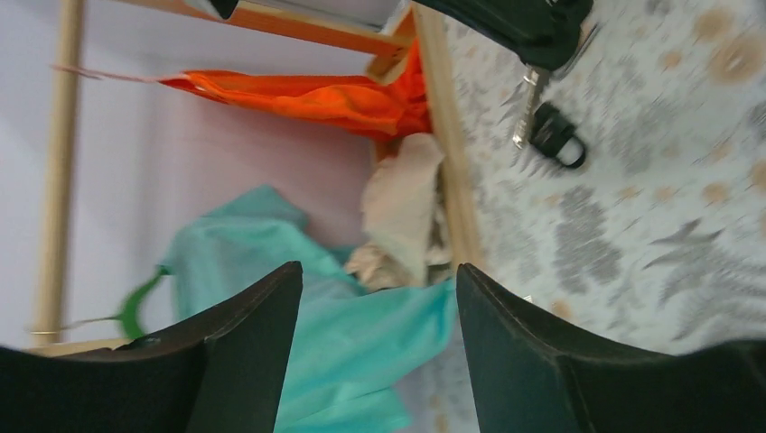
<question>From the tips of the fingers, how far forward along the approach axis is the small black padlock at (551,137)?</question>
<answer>0.297 meters ahead.</answer>
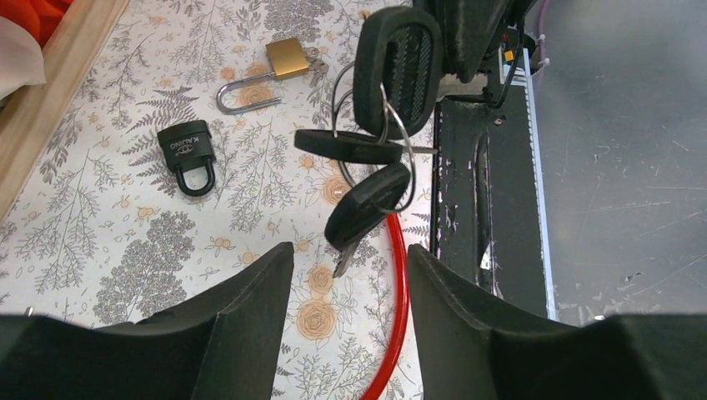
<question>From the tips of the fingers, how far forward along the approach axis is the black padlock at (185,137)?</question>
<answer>0.237 meters ahead.</answer>
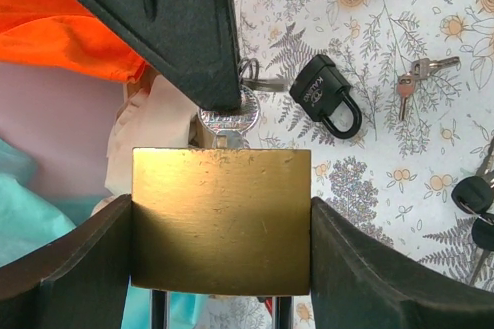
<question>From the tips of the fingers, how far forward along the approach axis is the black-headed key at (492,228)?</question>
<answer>0.082 meters ahead.</answer>
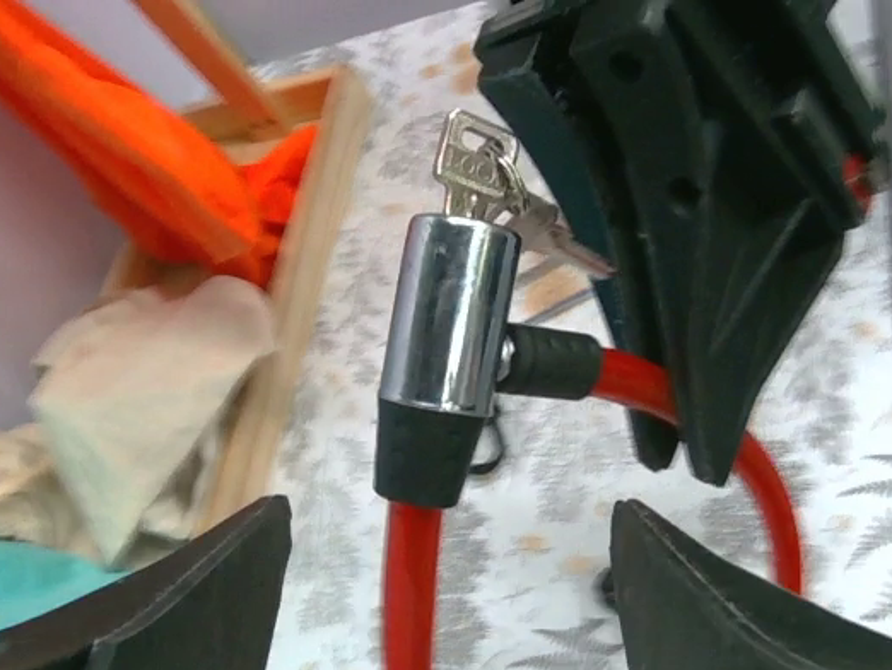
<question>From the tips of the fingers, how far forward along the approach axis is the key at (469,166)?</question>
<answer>0.059 meters ahead.</answer>
